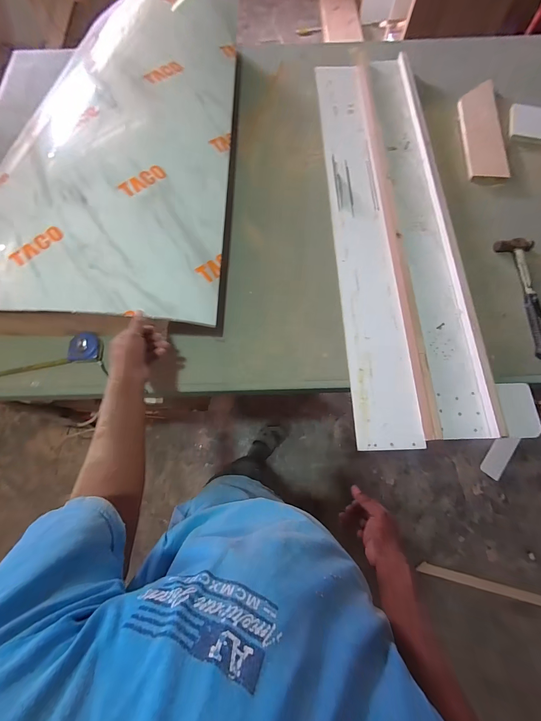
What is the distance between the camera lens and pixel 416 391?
62.5 cm

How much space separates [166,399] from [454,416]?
0.67 meters

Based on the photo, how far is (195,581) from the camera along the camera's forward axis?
0.684 feet

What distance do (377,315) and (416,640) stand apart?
57.9cm

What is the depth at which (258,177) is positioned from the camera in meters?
0.83

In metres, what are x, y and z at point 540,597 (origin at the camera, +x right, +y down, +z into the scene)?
(1.175, 1.029, 1.245)

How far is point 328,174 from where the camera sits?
2.687 feet

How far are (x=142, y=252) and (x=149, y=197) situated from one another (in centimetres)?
15.2

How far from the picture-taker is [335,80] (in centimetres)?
96.9

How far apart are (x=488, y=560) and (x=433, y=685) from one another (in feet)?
4.26

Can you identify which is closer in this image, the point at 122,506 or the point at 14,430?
the point at 122,506

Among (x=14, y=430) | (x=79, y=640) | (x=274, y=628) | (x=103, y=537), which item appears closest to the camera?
(x=79, y=640)

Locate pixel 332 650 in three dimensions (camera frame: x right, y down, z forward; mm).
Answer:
(46, 216, 213)

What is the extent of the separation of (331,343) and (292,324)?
105 mm

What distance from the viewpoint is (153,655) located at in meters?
0.16

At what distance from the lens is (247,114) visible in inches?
36.87

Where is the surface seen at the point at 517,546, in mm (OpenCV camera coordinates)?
(1102, 829, 1279)

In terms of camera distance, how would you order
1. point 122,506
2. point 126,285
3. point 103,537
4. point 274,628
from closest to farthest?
point 274,628
point 103,537
point 122,506
point 126,285

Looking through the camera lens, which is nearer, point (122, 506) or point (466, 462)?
point (122, 506)

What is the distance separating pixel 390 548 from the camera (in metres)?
0.49

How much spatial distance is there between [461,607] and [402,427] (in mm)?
1322

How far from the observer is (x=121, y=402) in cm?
43.5

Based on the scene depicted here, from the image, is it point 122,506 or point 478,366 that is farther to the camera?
point 478,366
